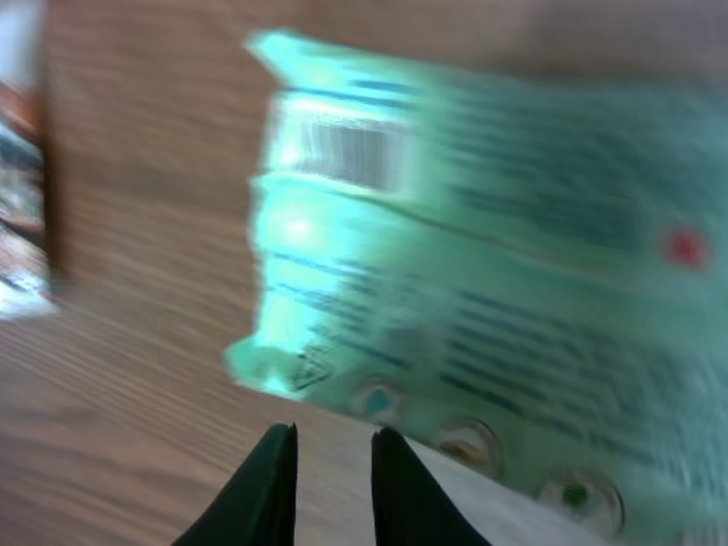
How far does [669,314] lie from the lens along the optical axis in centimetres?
9.4

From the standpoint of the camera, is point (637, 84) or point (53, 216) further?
point (53, 216)

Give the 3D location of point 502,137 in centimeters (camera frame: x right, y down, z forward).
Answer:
(2.7, -2.7, 9.8)

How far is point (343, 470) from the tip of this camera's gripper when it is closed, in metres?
0.044

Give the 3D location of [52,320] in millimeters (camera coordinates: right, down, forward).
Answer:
(-111, 17, 169)

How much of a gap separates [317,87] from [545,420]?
0.291 ft

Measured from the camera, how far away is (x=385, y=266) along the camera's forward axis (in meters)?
0.114

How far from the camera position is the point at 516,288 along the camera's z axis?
103mm

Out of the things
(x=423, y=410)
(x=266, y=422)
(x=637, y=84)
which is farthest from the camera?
(x=266, y=422)

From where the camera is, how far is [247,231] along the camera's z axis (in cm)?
12.7

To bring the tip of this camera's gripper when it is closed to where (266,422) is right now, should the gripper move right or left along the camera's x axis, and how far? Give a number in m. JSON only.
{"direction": "left", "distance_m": 0.023}

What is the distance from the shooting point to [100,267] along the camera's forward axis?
0.152 metres

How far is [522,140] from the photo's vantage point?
0.317 feet

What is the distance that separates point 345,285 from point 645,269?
2.45 inches

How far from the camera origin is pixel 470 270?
106 millimetres

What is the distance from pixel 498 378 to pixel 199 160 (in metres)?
0.092

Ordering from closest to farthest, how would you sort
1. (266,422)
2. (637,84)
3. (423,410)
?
1. (637,84)
2. (423,410)
3. (266,422)

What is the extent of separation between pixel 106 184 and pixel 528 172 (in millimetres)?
118

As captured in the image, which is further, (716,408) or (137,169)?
(137,169)

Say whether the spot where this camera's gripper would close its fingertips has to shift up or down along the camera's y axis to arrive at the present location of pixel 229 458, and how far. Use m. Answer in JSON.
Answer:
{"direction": "down", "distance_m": 0.023}

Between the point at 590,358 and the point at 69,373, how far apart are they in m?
0.170

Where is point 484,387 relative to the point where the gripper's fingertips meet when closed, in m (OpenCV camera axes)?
(0.032, -0.009, 0.016)

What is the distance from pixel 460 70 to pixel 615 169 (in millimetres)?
35

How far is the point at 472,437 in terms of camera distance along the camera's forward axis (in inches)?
4.54

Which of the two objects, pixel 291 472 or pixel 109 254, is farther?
pixel 109 254

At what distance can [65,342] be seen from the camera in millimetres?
169

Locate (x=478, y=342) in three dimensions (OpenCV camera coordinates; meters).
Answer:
(0.025, 0.015, 0.109)
